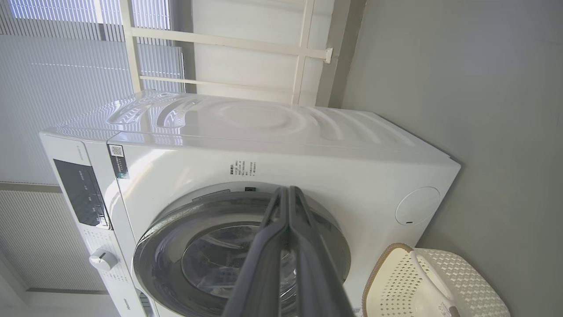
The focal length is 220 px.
[request] I'd like the distance from the camera to the spot at pixel (190, 13). [centimetres]
[reply] 92.8 centimeters
[request] I'd like the distance from the camera to the spot at pixel (210, 38). [centimetres]
[reply] 96.0 centimeters
[request] I'd like the distance from the camera to the spot at pixel (68, 82). [centimetres]
[reply] 106.1 centimeters
[request] I'd like the distance from the camera to the spot at pixel (343, 15). [centimetres]
[reply] 92.5 centimeters
[request] I'd like the distance from the camera to the spot at pixel (89, 82). [centimetres]
[reply] 107.0 centimeters
[request] I'd like the distance from the camera to the spot at pixel (73, 53). [centimetres]
[reply] 100.8 centimeters
[request] Let me know the depth of the spot at pixel (282, 22). [centimetres]
[reply] 97.9 centimeters
[request] What's the 3D distance the spot at pixel (68, 82) to the spot at pixel (210, 38)? [centimetres]
[reply] 79.5 centimeters
